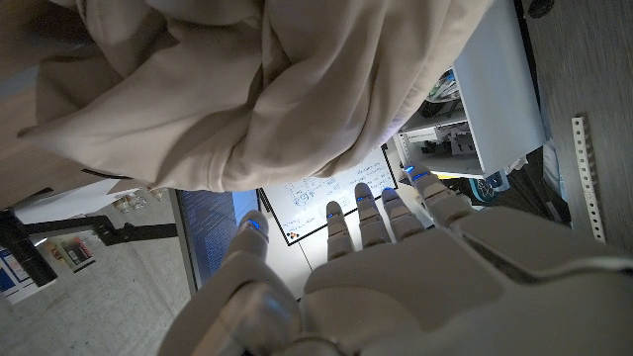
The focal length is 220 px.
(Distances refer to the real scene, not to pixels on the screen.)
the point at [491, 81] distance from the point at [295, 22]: 63 in
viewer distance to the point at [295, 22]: 4 in
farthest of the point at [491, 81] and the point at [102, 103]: the point at [491, 81]
